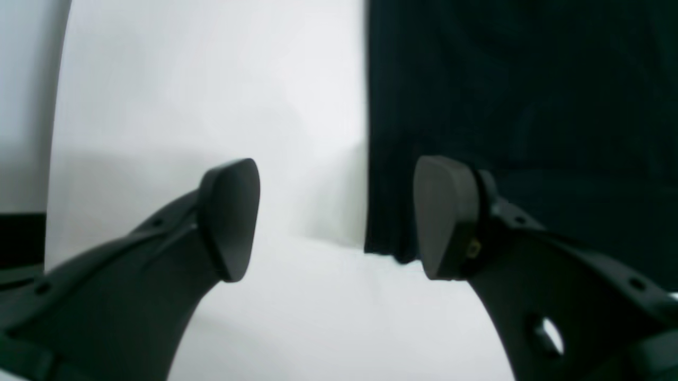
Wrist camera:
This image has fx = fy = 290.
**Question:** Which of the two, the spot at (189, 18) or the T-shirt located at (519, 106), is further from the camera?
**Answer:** spot at (189, 18)

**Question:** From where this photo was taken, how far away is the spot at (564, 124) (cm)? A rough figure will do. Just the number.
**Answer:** 21

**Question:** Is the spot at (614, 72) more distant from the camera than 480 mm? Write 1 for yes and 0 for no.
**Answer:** 0

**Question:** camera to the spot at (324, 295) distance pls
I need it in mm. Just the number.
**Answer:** 229

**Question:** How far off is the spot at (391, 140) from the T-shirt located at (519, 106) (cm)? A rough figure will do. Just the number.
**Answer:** 10

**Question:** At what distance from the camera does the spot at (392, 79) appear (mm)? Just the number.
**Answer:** 227

